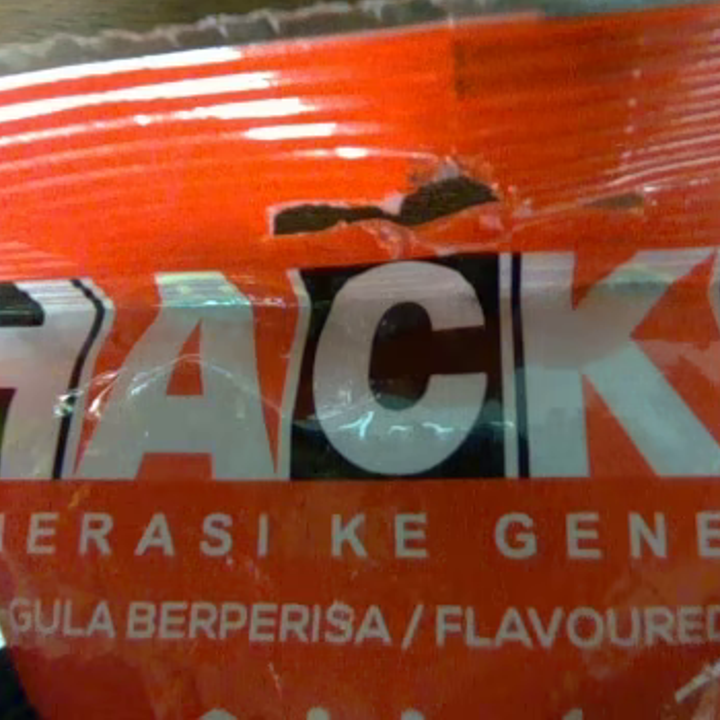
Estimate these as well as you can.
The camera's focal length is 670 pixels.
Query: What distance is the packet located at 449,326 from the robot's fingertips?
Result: 38 mm
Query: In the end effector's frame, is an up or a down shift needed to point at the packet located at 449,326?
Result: up
